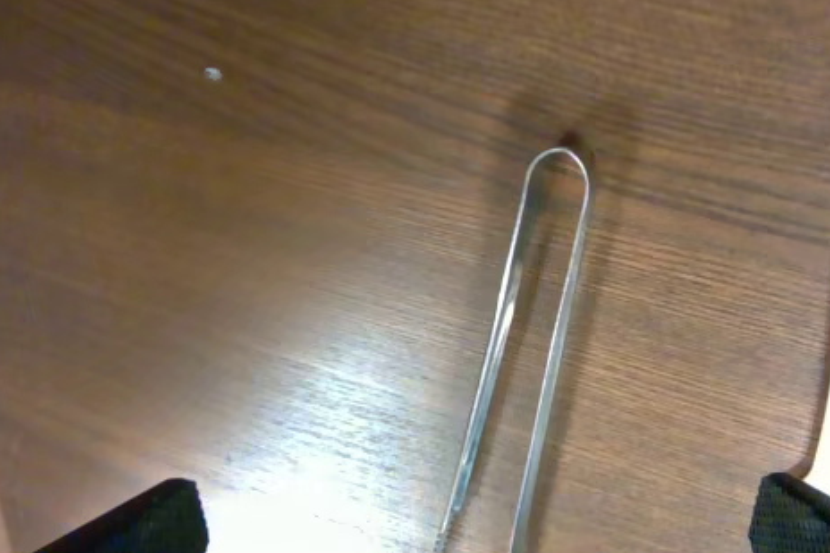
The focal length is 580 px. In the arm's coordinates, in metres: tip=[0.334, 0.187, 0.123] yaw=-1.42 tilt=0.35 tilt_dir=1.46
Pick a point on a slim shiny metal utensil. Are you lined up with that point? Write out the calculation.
Slim shiny metal utensil: at (519, 246)
Spot straight below the gripper: (601, 273)
Offset right in the image: about -0.030 m
Offset up in the image: about 0.008 m
Image right, in the arm's axes = (cos(yaw), sin(yaw)) = (cos(-1.42), sin(-1.42)) = (0.150, -0.989)
Image up, in the arm's axes = (-sin(yaw), cos(yaw)) = (0.989, 0.150)
Move = offset right * image right + offset up * image up = -0.030 * (0.150, -0.989) + 0.008 * (0.989, 0.150) = (0.003, 0.031) m
Goal = tip + move = (0.334, 0.187) + (0.003, 0.031) = (0.337, 0.218) m
Distance to move = sqrt(0.003^2 + 0.031^2) = 0.031 m
Lined up (within 0.02 m)? 0.031 >= 0.02, so no
